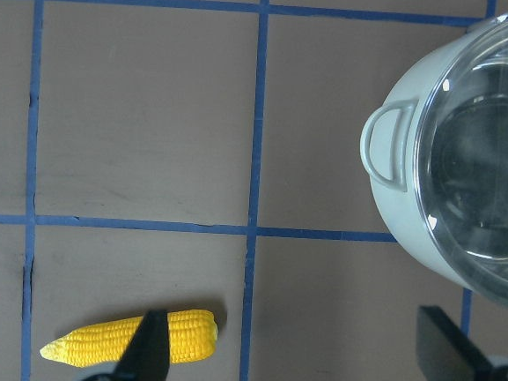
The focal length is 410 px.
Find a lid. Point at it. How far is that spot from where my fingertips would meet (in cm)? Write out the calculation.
Where the fingertips would meet: pixel (289, 317), depth ≈ 16.0 cm
Lid: pixel (475, 146), depth ≈ 39.6 cm
Forward = object depth − fingertip depth = 39.6 − 16.0 = 23.6 cm
Right of the fingertips ≈ 19.9 cm
Down from the fingertips ≈ -8.0 cm
Total distance = √(forward² + right² + down²) = √(23.6² + 19.9² + (-8.0)²) = 31.9 cm
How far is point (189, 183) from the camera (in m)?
0.441
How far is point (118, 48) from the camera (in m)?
0.434
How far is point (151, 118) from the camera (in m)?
0.438
